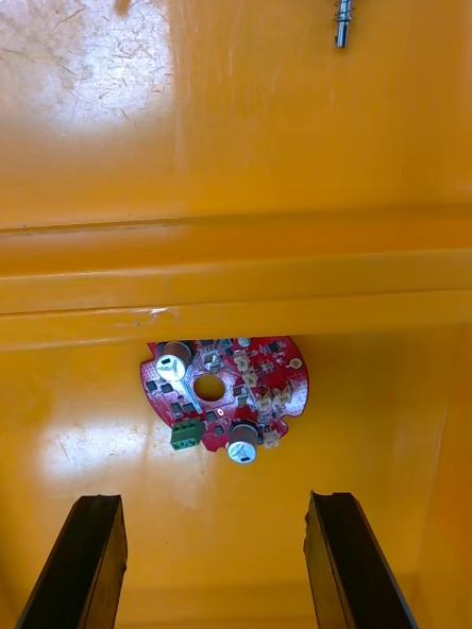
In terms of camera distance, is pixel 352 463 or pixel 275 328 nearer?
pixel 275 328

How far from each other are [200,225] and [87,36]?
0.092 meters

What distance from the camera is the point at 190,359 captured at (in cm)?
21.9

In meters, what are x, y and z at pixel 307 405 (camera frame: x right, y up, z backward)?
(0.042, -0.053, -0.245)

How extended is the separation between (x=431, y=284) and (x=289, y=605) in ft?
0.926

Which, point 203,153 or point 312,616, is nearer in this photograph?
point 203,153

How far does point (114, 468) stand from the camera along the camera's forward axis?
25.7 centimetres

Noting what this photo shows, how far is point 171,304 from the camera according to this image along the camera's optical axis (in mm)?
151

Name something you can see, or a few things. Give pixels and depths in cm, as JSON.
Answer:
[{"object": "round red circuit board", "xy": [224, 394], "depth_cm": 23.1}]

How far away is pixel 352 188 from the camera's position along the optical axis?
20.0 cm

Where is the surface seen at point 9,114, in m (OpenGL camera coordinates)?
(-0.102, 0.090, -0.181)

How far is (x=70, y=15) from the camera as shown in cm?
16.8

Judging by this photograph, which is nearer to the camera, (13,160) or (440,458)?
(13,160)

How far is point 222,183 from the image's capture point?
0.644 feet

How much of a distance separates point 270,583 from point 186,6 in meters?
0.354

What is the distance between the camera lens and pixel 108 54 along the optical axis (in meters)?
0.174

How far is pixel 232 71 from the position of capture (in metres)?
0.179

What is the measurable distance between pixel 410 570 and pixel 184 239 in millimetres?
290
